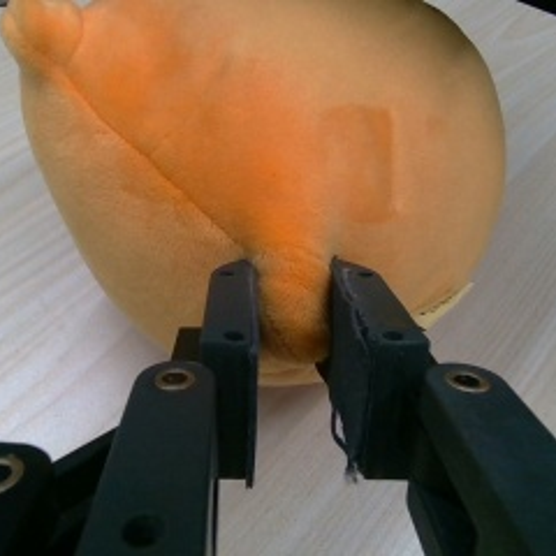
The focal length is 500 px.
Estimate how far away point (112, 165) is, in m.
0.097
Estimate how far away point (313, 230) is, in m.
0.095
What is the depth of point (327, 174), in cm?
9.8
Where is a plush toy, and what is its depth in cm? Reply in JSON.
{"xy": [269, 133], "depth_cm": 9.7}
